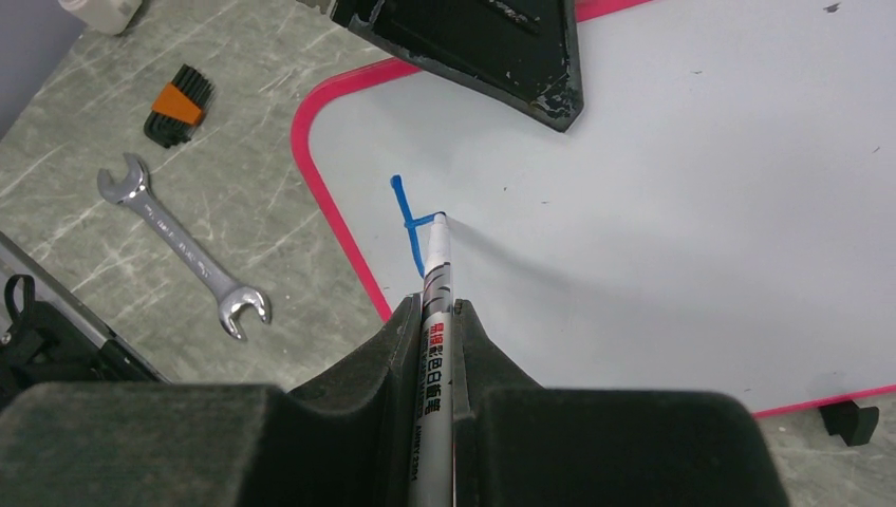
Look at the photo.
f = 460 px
the orange-and-black clip observed depth - 17 in
real length of the orange-and-black clip - 3 in
Euclidean distance the whiteboard @ (673, 242) to the marker @ (430, 448) - 6 in
nearest pick (the whiteboard, the marker) - The marker
